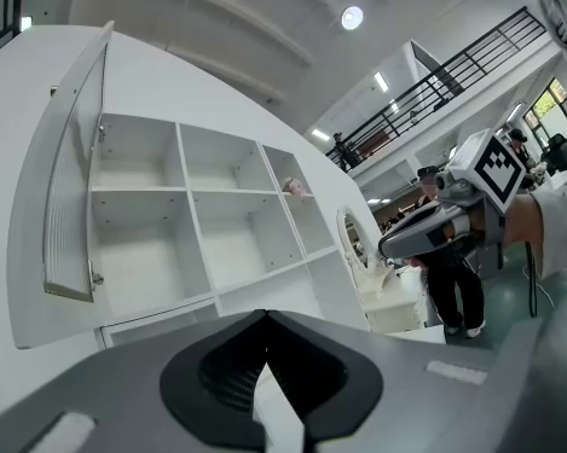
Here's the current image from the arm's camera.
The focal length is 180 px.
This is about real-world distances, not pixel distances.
How distant is point (x=343, y=250) from point (x=421, y=149)? approximately 3.14 metres
From point (x=328, y=94), how far is point (x=356, y=162)? approximately 1.99 metres
Looking at this photo, is point (x=421, y=149) or point (x=363, y=184) farther from where the picture was taken? point (x=363, y=184)
in the picture how much farther away point (x=256, y=70) is than point (x=343, y=250) approximately 2.02 metres
ok so point (x=356, y=162) and point (x=175, y=77), which one is further away from the camera in this shot point (x=356, y=162)
Is point (x=328, y=94) less than 7 metres away from where the picture was taken? yes
